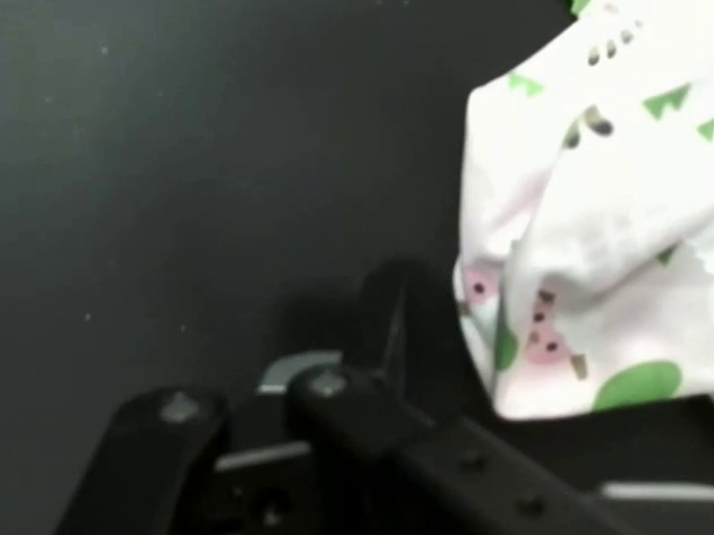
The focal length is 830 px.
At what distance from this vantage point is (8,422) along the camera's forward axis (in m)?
0.17

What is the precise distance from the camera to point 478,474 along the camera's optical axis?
0.296 ft

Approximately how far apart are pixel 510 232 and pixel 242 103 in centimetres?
5.5

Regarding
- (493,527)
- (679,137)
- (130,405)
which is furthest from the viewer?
(679,137)

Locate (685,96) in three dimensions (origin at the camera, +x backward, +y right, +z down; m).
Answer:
(-0.151, 0.063, -0.033)

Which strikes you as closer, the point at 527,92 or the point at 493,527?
the point at 493,527

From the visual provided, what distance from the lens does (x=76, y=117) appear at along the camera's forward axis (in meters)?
0.16

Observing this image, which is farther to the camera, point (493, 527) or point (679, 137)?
point (679, 137)

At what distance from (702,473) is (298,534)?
0.10 metres

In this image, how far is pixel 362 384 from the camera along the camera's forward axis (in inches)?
4.68

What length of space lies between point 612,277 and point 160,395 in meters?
0.08

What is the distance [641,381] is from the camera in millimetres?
159

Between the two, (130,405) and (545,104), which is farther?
(545,104)

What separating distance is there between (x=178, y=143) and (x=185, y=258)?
0.02 meters

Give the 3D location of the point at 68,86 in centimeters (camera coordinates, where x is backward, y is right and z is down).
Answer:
(-15.5, -5.1, -3.3)

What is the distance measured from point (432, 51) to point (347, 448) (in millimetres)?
82

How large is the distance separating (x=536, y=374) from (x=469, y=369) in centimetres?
1.6

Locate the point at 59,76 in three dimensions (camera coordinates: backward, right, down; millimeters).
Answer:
(-155, -52, -34)

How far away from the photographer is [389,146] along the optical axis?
0.16 m

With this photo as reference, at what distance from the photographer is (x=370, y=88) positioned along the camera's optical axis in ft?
0.51

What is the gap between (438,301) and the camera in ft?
0.54

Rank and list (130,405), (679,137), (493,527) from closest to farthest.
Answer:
(493,527)
(130,405)
(679,137)

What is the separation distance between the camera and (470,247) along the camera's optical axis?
0.516 ft
